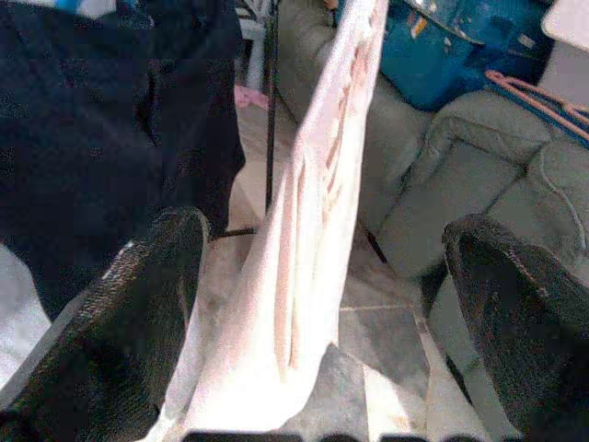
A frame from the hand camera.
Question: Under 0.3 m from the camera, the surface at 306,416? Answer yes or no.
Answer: No

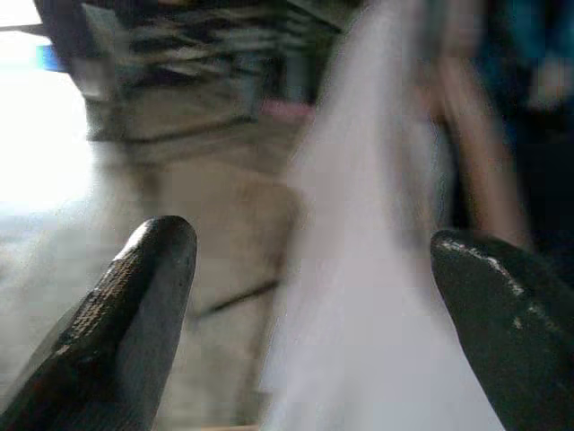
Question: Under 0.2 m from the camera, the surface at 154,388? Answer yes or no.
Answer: Yes

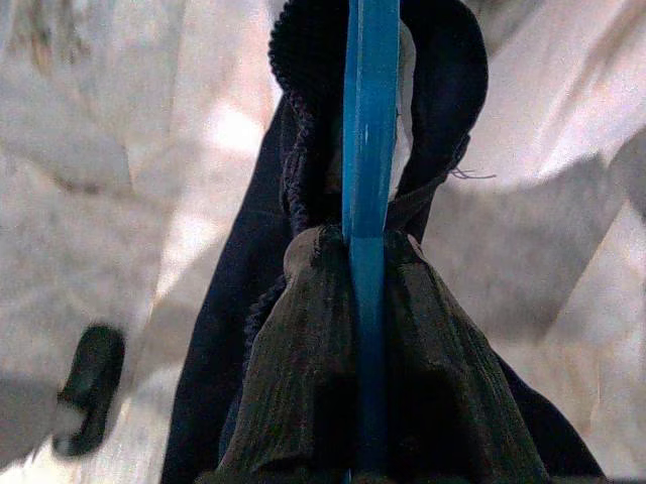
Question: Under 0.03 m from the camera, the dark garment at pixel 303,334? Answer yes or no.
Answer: No

